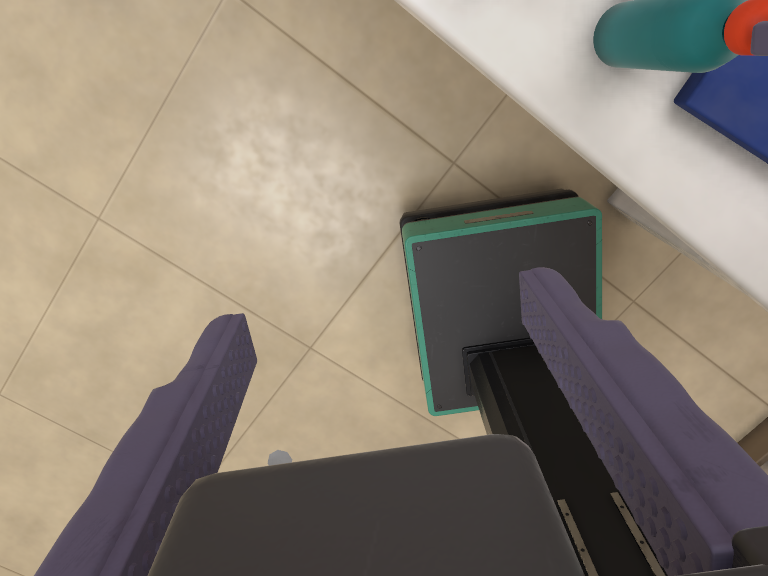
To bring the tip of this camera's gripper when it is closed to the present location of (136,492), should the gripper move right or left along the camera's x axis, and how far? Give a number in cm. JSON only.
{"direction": "left", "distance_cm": 4.3}

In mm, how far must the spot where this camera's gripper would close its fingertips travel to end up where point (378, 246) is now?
1211

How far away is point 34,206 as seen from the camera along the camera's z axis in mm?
1312

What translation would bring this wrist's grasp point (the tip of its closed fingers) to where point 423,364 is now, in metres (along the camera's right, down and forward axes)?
(0.086, 0.159, 1.060)

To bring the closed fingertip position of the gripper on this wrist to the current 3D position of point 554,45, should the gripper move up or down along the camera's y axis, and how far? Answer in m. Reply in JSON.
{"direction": "up", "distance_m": 0.235}

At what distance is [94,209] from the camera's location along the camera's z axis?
1.319m

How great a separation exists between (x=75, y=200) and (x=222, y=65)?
0.474 metres

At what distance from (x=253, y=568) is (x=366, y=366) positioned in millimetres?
1479

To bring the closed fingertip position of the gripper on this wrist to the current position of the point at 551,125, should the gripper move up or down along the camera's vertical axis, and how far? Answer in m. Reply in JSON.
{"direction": "up", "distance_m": 0.170}

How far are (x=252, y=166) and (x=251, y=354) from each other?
1.194 metres

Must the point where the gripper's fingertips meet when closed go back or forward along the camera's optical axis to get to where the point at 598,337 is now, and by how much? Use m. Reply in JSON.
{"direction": "back", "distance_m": 0.047}

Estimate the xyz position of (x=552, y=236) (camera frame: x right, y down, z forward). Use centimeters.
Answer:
(33.7, -10.3, 112.2)

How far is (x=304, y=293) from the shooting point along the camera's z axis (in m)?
1.418

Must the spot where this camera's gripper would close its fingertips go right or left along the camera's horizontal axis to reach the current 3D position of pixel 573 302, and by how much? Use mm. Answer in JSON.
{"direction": "right", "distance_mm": 47}

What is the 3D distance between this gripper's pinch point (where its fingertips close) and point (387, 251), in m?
1.216

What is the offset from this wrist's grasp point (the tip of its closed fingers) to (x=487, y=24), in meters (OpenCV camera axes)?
(0.095, -0.250, 0.347)

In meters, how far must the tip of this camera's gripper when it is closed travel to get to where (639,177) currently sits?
0.498

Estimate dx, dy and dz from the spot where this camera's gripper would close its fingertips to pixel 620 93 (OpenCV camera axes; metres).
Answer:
(0.228, -0.196, 0.374)

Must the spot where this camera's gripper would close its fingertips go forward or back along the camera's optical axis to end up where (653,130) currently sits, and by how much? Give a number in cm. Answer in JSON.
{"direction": "forward", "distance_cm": 38.8}

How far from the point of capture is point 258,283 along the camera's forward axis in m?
1.404
